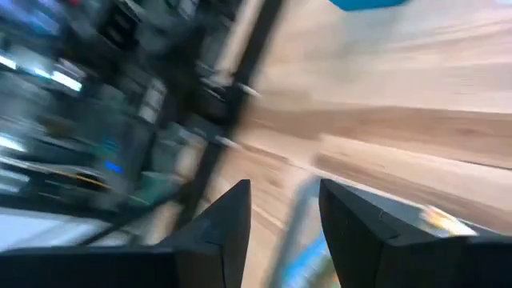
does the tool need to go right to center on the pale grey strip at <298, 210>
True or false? true
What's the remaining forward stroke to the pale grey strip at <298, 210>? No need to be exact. 19 centimetres
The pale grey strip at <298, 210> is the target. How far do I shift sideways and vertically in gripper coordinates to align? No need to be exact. right by 4 centimetres and down by 14 centimetres
